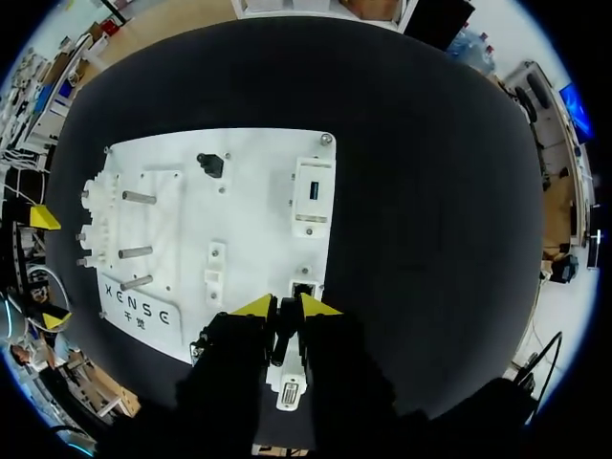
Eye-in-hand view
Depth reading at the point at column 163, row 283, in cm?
about 16.4 cm
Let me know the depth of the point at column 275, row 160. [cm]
about 16.4 cm
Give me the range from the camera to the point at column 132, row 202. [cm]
about 17.0 cm
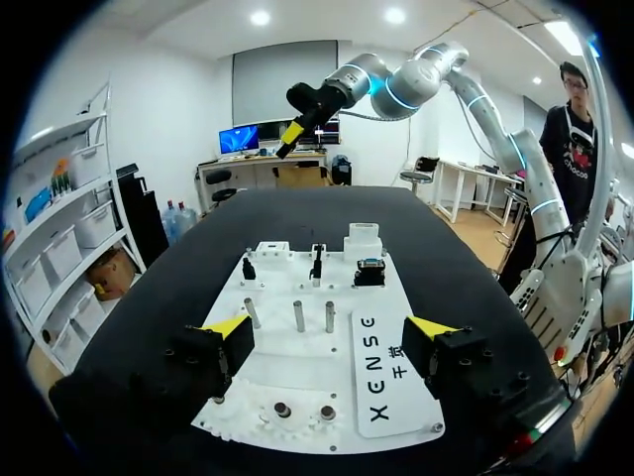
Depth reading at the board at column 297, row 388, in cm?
about 15.0 cm
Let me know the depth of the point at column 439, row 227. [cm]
about 46.2 cm
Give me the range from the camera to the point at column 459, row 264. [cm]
about 32.2 cm
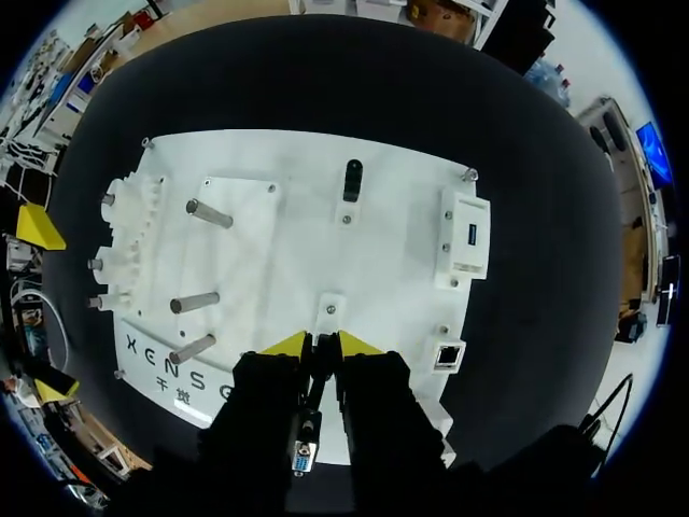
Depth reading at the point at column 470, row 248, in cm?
about 11.4 cm
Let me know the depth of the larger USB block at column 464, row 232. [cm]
about 11.5 cm
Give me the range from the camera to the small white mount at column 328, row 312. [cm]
about 13.3 cm
